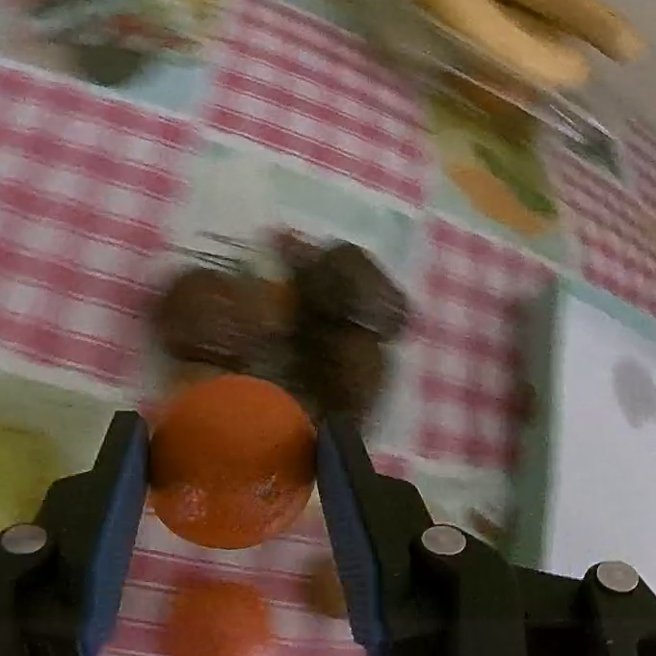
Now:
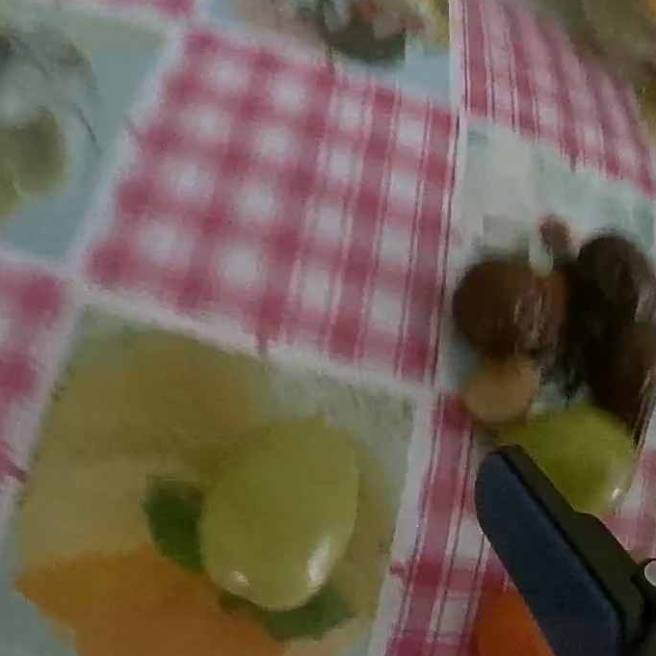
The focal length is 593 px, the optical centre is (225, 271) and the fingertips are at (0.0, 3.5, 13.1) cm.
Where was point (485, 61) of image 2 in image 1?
[242, 73]
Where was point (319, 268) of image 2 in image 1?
[32, 278]
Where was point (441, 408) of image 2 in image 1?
[138, 411]
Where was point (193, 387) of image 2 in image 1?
out of view
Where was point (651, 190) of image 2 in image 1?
[417, 199]
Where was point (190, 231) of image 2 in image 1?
out of view
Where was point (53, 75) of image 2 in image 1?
out of view
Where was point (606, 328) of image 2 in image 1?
[332, 336]
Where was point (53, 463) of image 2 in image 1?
out of view
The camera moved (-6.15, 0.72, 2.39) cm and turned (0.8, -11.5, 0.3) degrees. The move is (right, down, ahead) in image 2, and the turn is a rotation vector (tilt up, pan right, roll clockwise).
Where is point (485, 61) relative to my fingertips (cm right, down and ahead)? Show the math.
In image 1: (242, 73)
Lens distortion: too large to triangulate
Depth by eye ≈ 25.8 cm
Right of the camera ≈ 12.8 cm
Down from the camera ≈ -10.3 cm
From the fingertips = (right, down, depth) - fingertips = (12.8, -10.3, 25.8) - (0.0, 3.5, 13.1) = (12.8, -13.8, 12.7) cm
Between the fingers? no
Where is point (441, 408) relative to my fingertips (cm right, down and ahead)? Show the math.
In image 1: (138, 411)
Lens distortion: too large to triangulate
Depth by eye ≈ 18.5 cm
Right of the camera ≈ 7.2 cm
Down from the camera ≈ 4.6 cm
From the fingertips = (right, down, depth) - fingertips = (7.2, 4.6, 18.5) - (0.0, 3.5, 13.1) = (7.2, 1.1, 5.4) cm
Between the fingers? no
